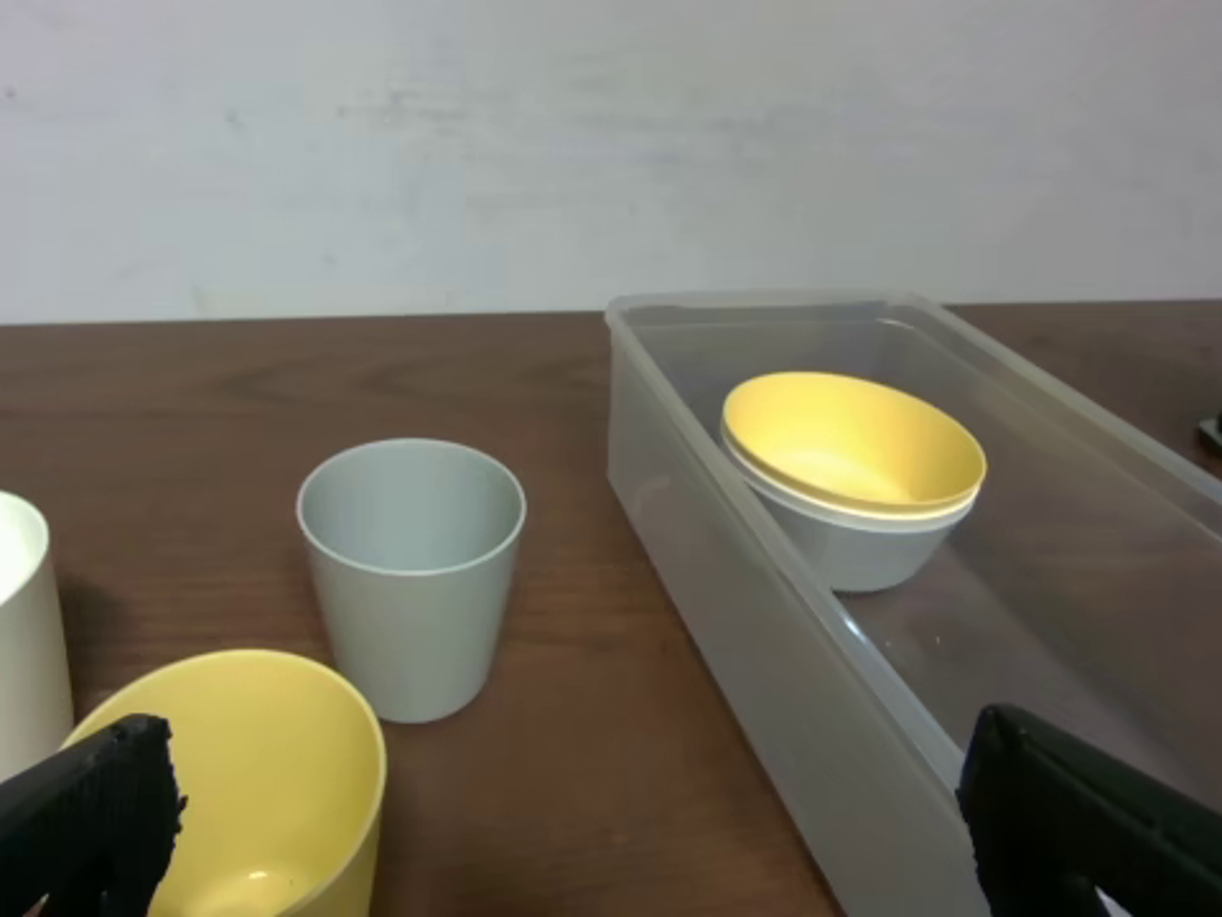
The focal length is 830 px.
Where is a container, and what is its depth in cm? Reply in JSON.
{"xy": [1098, 610], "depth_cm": 34.4}
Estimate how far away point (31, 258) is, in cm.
52.7
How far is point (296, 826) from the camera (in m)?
0.245
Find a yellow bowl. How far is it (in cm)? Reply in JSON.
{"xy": [849, 441], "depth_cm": 41.8}
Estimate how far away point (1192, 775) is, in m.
0.309
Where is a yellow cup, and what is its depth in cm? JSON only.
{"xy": [278, 755], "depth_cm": 23.2}
